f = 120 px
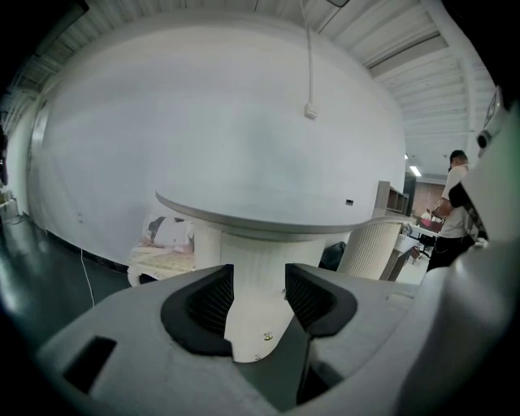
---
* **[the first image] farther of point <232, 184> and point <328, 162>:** Point <328, 162>.
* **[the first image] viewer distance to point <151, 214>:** 55.4cm.
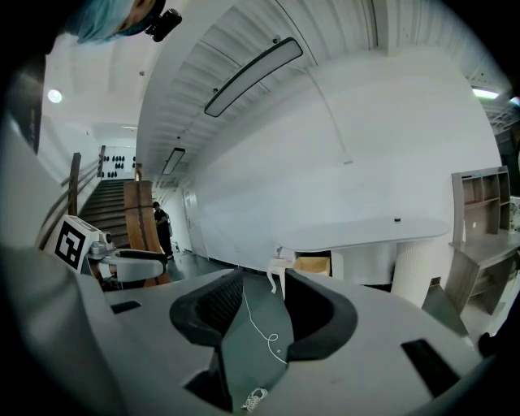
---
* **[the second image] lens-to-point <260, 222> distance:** 164.0cm.
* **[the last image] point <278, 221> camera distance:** 146.0cm.
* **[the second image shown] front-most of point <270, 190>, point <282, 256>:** Point <282, 256>.
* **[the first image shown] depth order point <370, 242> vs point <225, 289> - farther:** Point <370, 242>.
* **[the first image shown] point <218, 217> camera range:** 10.7cm.
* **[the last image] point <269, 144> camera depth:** 143.4cm.
